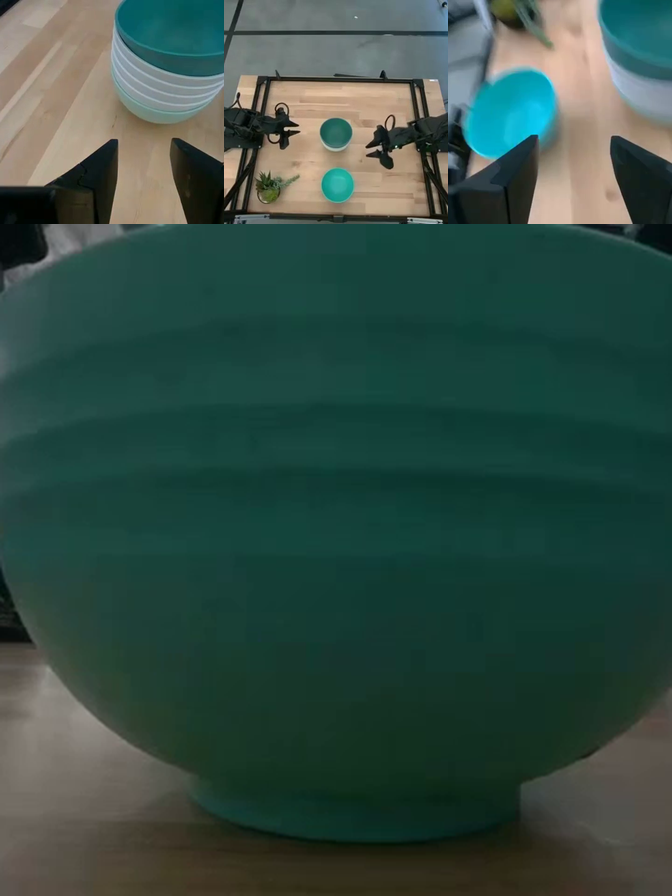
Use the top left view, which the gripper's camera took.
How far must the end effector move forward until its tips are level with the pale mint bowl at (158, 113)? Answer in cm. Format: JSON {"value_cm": 14.2}
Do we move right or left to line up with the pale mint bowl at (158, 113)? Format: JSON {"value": "right"}
